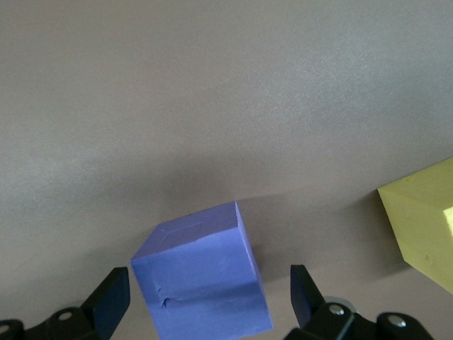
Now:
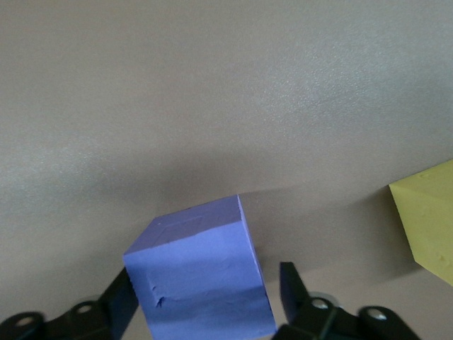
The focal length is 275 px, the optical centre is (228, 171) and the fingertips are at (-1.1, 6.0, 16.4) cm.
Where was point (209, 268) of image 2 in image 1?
[209, 271]
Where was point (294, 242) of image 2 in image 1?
[290, 244]
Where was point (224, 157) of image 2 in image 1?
[222, 166]
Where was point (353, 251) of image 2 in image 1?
[346, 252]
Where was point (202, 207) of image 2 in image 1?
[202, 213]
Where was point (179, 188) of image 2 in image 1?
[180, 196]
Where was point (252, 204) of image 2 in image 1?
[249, 209]
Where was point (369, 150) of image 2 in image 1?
[358, 157]
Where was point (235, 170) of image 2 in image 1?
[232, 178]
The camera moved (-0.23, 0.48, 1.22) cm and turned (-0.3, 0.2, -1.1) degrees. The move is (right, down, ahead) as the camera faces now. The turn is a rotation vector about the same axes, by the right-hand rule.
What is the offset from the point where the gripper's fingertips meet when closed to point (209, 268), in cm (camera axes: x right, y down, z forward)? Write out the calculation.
In image 1: (209, 271)
Lens distortion: small
Without the rotation = (209, 271) rotated by (0.3, -0.2, 1.1) degrees = (206, 269)
Shift in x = 206 - 209 = -3 px, too small to triangulate
Depth ≈ 12.9 cm
Right of the camera = (x - centre x) · depth / focal length = (209 - 228) · 12.9 / 275 = -0.9 cm
Down from the camera = (y - centre y) · depth / focal length = (268 - 171) · 12.9 / 275 = 4.6 cm
Offset = (right, down, depth) - fingertips = (-0.9, 4.6, 12.9) - (-1.1, 6.0, 16.4) = (0.2, -1.4, -3.5) cm
Between the fingers? maybe
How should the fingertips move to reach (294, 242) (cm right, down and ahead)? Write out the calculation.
In image 1: (290, 244)
Lens distortion: small
Without the rotation = (290, 244) rotated by (0.3, -0.2, 1.1) degrees = (288, 244)
Shift in x = 288 - 294 = -6 px, too small to triangulate
Depth ≈ 18.8 cm
Right of the camera = (x - centre x) · depth / focal length = (294 - 228) · 18.8 / 275 = 4.5 cm
Down from the camera = (y - centre y) · depth / focal length = (242 - 171) · 18.8 / 275 = 4.9 cm
Offset = (right, down, depth) - fingertips = (4.5, 4.9, 18.8) - (-1.1, 6.0, 16.4) = (5.6, -1.1, 2.4) cm
Between the fingers? no
